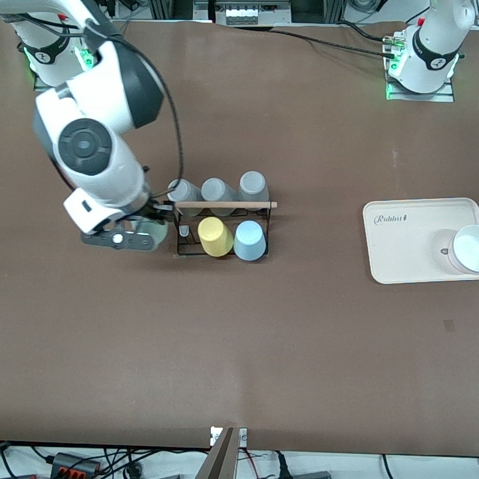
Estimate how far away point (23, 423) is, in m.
0.976
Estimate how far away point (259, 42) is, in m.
1.309
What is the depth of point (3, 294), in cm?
107.4
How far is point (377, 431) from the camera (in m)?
0.974
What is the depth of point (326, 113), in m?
1.239
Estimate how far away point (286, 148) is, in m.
1.207
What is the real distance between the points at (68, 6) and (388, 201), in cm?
86.8
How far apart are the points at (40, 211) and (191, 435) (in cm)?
68.5
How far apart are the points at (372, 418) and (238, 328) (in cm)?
36.4
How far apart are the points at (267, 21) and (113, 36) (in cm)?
187.0
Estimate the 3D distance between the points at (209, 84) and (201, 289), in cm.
60.2
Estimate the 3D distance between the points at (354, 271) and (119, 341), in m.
0.603
